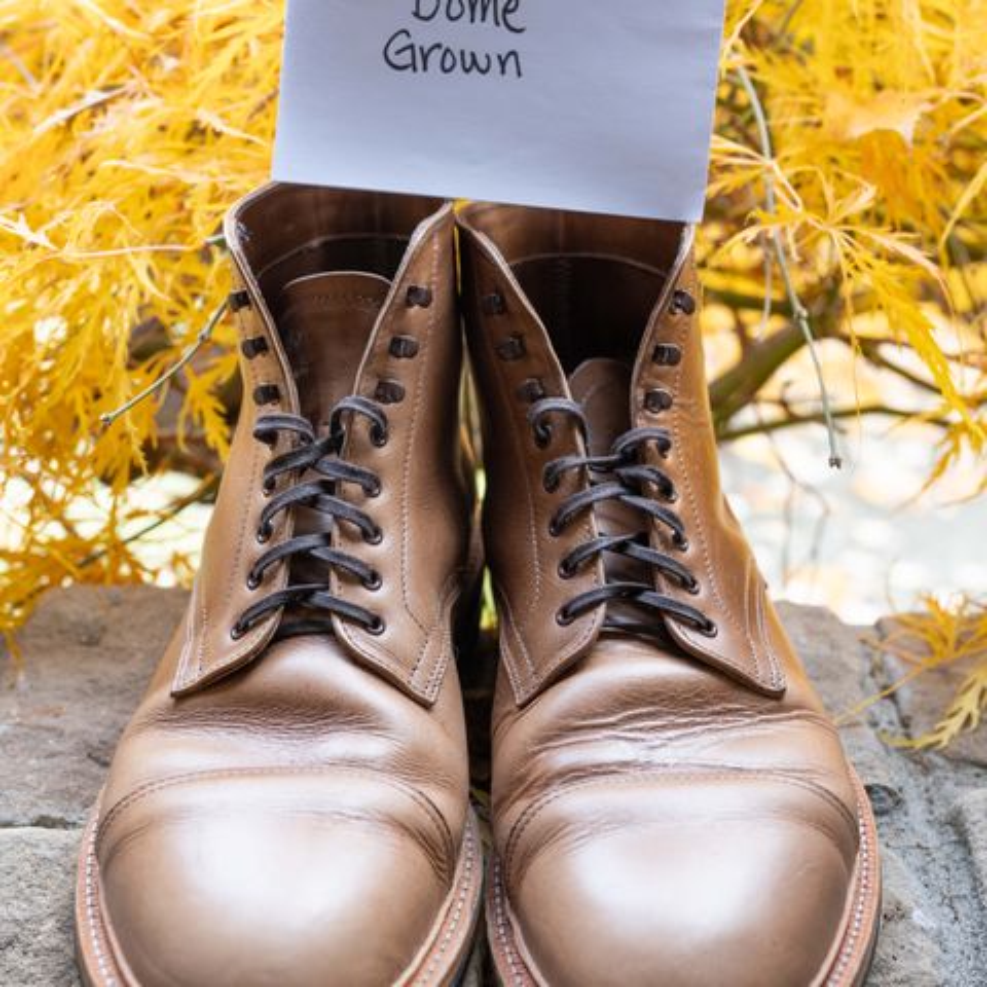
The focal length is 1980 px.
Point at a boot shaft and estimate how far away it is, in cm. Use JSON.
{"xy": [307, 362], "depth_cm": 64.4}
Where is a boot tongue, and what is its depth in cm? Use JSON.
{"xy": [327, 362], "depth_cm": 64.1}
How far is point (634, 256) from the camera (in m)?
0.66
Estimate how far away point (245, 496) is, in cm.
62.2
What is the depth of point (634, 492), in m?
0.63
